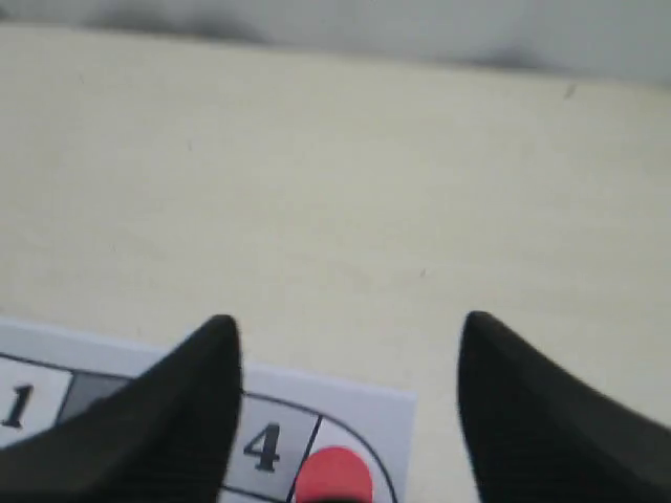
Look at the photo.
<question>From where this photo was taken, how far away is the point at (379,99)? Report lengths in centimeters.</question>
<answer>37.4</answer>
<question>Compute the depth difference, the point at (341,46) minus the point at (403,242). Report lengths in centimeters.</question>
<answer>5.7</answer>
<question>Which would the camera see as farther away: the point at (17,438) or the point at (626,225)?</question>
<answer>point at (626,225)</answer>
<question>How far would I have to move to get from the point at (403,242) to the point at (626,225) in a straight line? Report lengths in centimeters.</question>
<answer>14.5</answer>
<question>Judge whether the point at (578,29) lies more than 60 centimetres away from the camera.</question>
<answer>no</answer>
<question>The point at (339,197) is how far from the camera? Report lengths in centimeters.</question>
<answer>34.1</answer>
<question>So how far is the point at (578,29) from the point at (17,438)? Report lengths in centimeters.</question>
<answer>42.3</answer>
